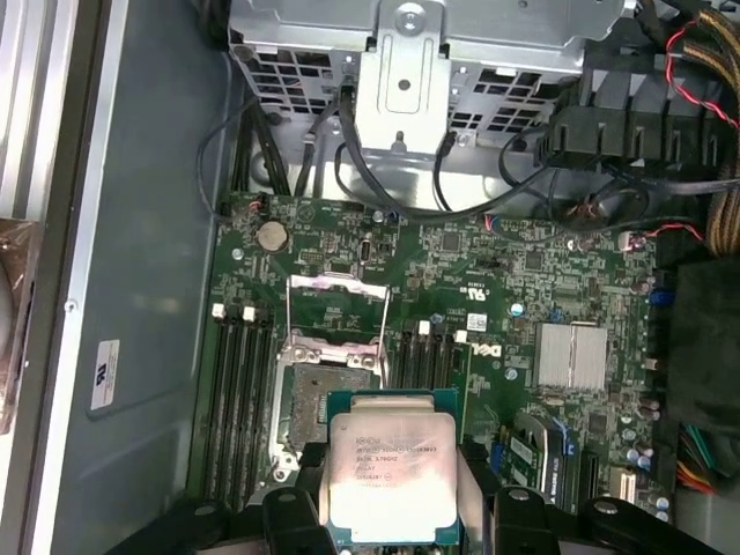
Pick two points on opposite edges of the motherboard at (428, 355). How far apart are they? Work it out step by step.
True span: about 30.3 cm
Opposite edges: (201, 350), (645, 361)
Span in the image = sqrt((645 - 201)^2 + (361 - 350)^2) = 444 px
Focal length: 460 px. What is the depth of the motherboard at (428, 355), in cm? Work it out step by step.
Depth = focal length * true span / span in the image = 460 * 30.3 / 444 = 31.4 cm
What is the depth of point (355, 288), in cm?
27.1
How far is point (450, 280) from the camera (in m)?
0.316
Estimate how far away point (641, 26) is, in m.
0.235
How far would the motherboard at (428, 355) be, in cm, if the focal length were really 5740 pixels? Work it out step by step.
Depth = focal length * true span / span in the image = 5740 * 30.3 / 444 = 391.7 cm
